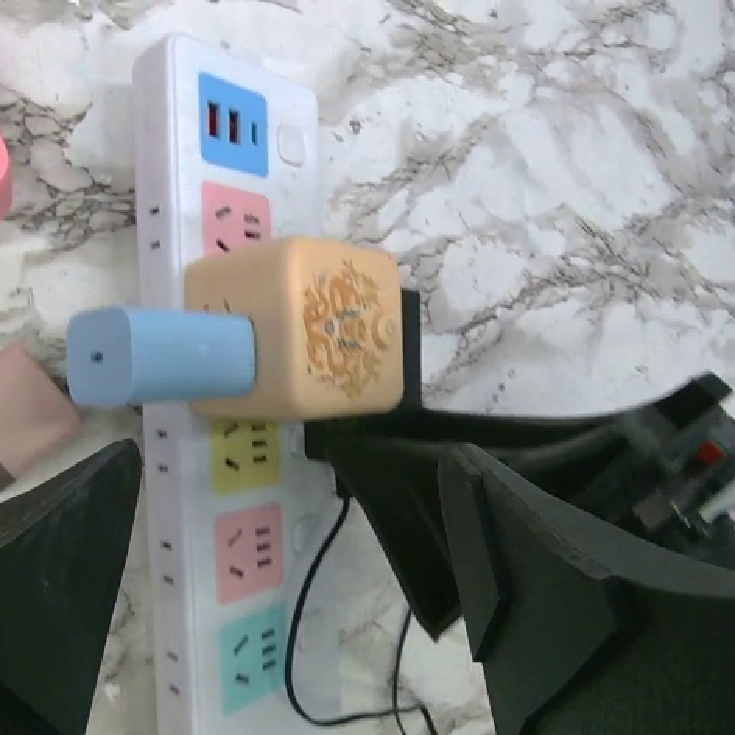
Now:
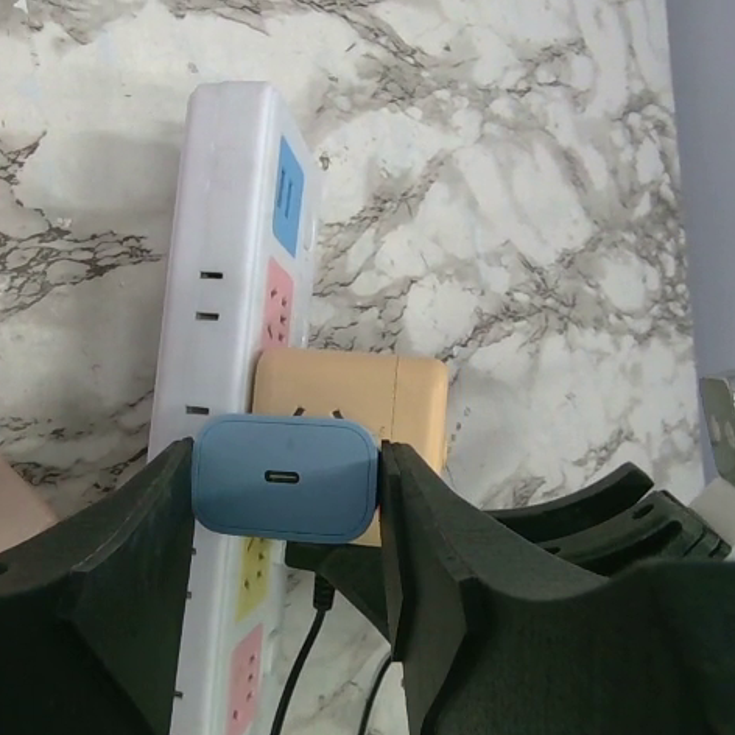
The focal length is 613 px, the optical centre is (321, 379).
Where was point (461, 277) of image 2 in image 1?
[507, 239]
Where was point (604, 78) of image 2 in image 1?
[692, 36]
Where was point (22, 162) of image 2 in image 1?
[72, 129]
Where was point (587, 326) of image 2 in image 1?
[665, 296]
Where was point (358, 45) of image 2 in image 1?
[393, 17]
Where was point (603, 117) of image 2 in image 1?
[689, 77]
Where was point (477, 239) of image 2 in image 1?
[526, 201]
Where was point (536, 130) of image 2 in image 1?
[601, 92]
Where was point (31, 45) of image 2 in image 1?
[82, 32]
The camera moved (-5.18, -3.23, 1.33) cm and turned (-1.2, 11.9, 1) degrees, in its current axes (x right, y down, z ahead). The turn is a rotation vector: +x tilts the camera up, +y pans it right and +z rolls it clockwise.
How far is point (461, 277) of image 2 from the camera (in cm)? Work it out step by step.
Same point in image 1: (507, 239)
Lens distortion: small
With the camera's turn undone = (507, 239) rotated by (1.2, -11.9, -1) degrees = (373, 229)
Shift in x = 373 - 461 = -88 px
Pixels from centre = 373 - 321 = 52 px
Depth = (focal length * move right - pixels from centre * move ahead) / shift = (613 * (-5.18) - 52 * 1.33) / (-88) = (-3175.34 - 69.16) / (-88) = -3244.5 / (-88) = 36.9 cm
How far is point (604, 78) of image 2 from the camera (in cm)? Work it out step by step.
Same point in image 1: (692, 36)
Lens distortion: small
With the camera's turn undone = (692, 36) rotated by (1.2, -11.9, -1) degrees = (533, 47)
Shift in x = 533 - 604 = -71 px
Pixels from centre = 533 - 321 = 212 px
Depth = (focal length * move right - pixels from centre * move ahead) / shift = (613 * (-5.18) - 212 * 1.33) / (-71) = (-3175.34 - 281.96) / (-71) = -3457.3 / (-71) = 48.7 cm
